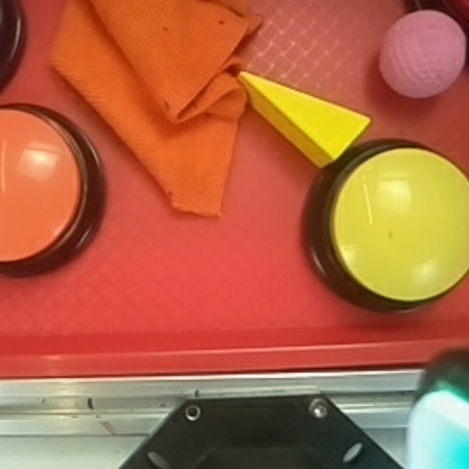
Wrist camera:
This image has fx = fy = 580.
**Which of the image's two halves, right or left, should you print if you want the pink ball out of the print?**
Left.

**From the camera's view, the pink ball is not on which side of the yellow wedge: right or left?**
Left.

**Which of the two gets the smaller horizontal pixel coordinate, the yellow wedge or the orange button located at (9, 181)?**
The orange button.

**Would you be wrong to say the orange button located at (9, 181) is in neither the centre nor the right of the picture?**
No.

